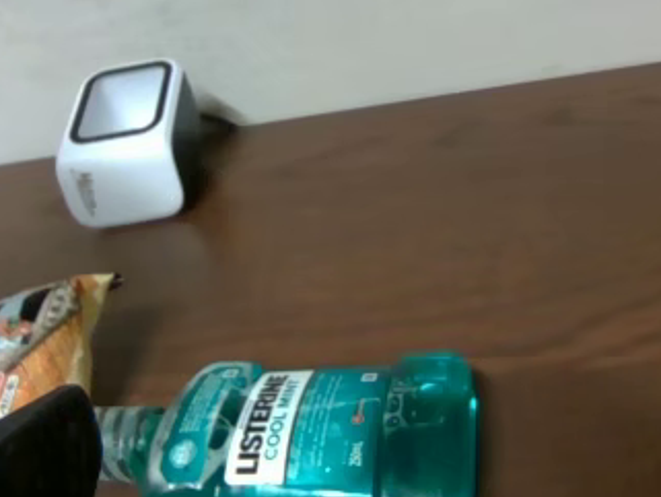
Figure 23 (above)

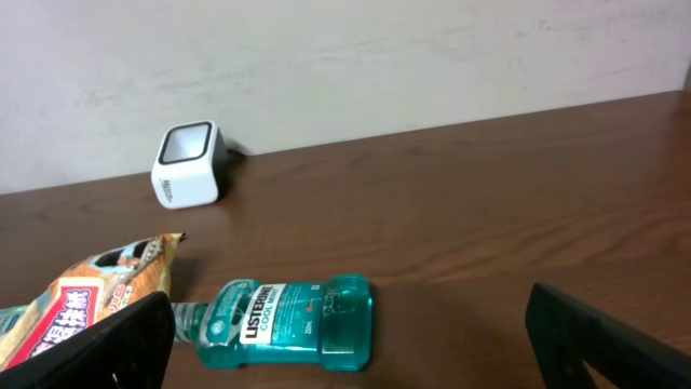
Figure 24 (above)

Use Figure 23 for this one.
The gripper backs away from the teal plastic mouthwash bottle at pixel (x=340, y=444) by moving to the right.
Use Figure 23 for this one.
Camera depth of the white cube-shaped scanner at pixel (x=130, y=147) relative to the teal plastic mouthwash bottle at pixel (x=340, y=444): farther.
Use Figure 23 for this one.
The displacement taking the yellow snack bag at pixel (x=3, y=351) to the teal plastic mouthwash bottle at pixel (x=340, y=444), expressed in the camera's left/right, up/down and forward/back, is 6 inches right, 1 inch down and 2 inches back.
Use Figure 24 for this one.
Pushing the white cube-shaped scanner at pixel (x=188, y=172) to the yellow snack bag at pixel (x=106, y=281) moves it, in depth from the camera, closer
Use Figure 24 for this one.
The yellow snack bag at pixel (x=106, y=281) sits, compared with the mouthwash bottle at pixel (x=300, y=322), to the left in the photo.
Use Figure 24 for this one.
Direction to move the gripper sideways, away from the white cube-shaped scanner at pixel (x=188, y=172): right.
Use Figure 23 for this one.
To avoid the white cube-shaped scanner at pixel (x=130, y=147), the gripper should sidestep right.
